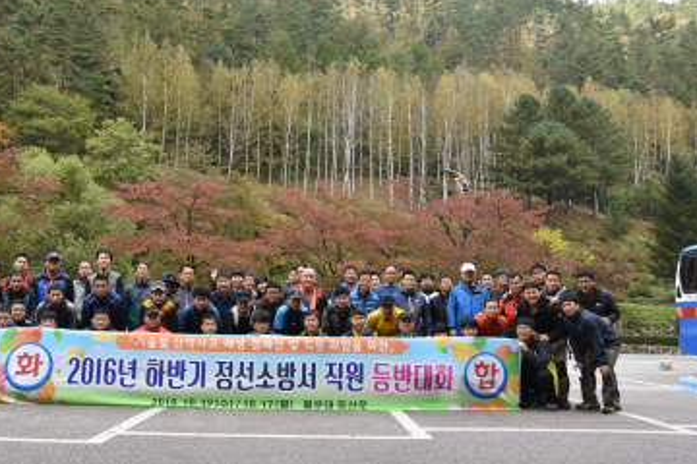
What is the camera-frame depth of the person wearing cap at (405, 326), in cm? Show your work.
Edges: (406, 312), (406, 337)
Physical size across the line of sight ≈ 31.8 cm
Size in the image = 337 - 312 = 25 px
Focal length ≈ 590 px
Distance from the camera = focal length · physical size / size in the image = 590 · 31.8 / 25 = 750.5 cm
